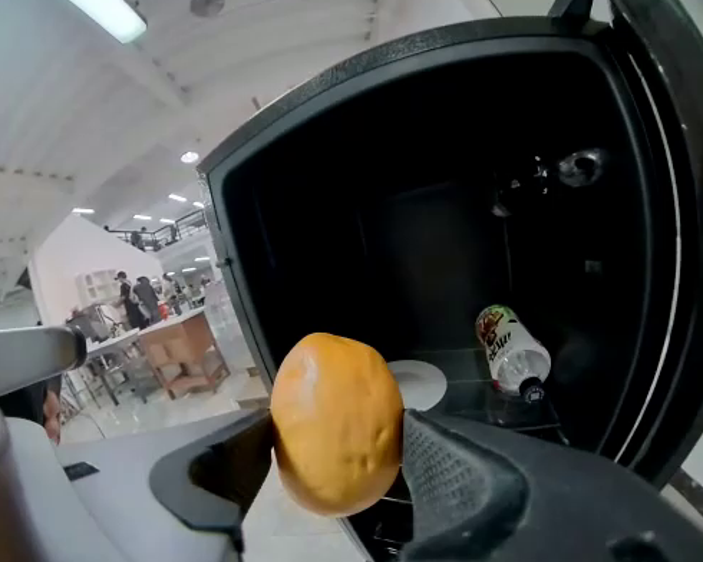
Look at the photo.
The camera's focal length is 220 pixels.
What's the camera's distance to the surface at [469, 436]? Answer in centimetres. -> 6.6 cm
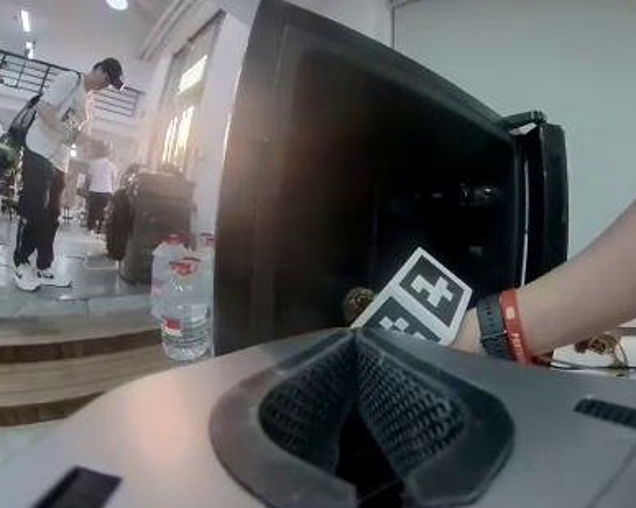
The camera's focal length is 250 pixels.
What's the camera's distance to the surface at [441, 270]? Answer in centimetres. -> 20.0 cm
